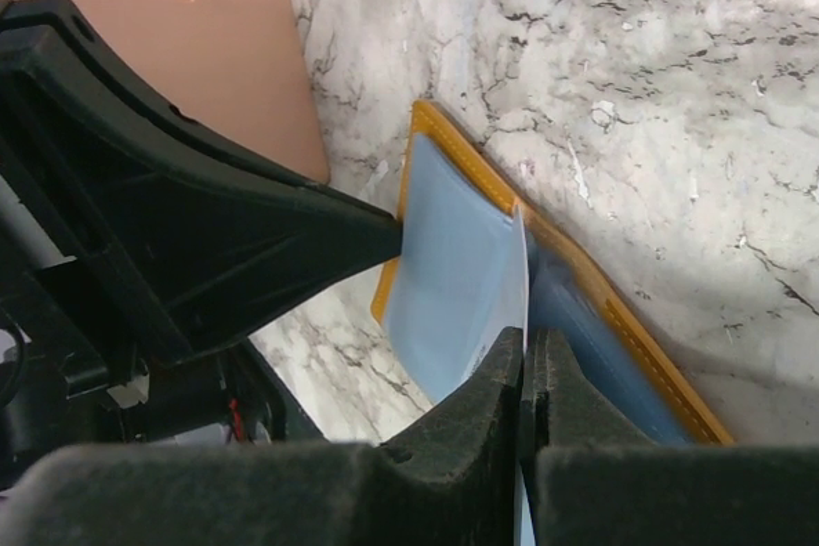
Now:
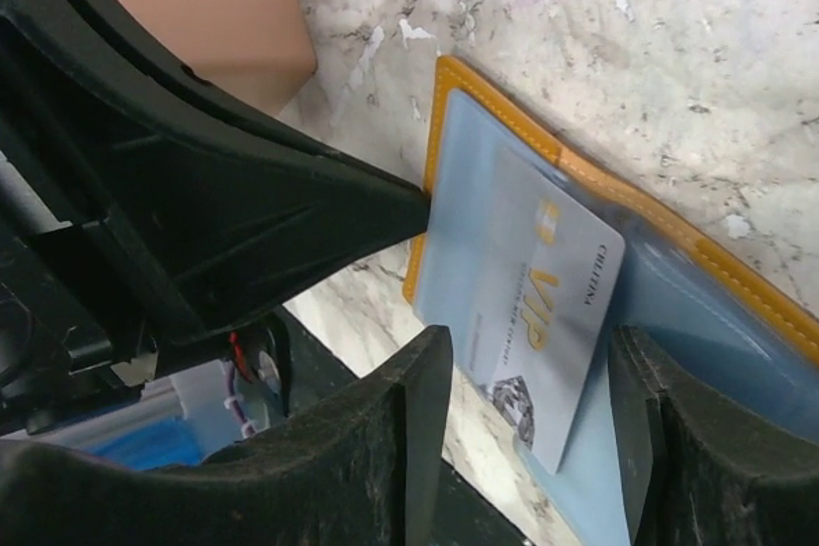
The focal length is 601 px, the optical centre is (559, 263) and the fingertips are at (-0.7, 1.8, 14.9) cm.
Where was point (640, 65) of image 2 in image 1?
[596, 247]
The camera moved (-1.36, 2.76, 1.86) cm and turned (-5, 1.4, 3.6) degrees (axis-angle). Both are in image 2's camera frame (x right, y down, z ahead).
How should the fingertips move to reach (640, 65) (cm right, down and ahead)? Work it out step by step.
In image 1: (596, 247)
Lens distortion: small
Corrected for the turn = (596, 247) rotated by (5, -1.4, -3.6) degrees = (579, 192)
Parallax in y = 192 − 65 = 127 px
Pixels from centre = 192 − 263 = -71 px
Depth = (focal length × move down − pixels from centre × move ahead) / parallax = (601 × 2.76 − (-71) × 1.86) / 127 = (1658.76 − (-132.06)) / 127 = 1790.82 / 127 = 14.1 cm
Right of the camera = (x − centre x) × depth / focal length = (640 − 559) × 14.1 / 601 = 1.9 cm
Down from the camera = (y − centre y) × depth / focal length = (65 − 263) × 14.1 / 601 = -4.6 cm
Offset = (right, down, depth) − fingertips = (1.9, -4.6, 14.1) − (-0.7, 1.8, 14.9) = (2.6, -6.4, -0.8) cm
If I closed now, would that point be between the fingertips? no
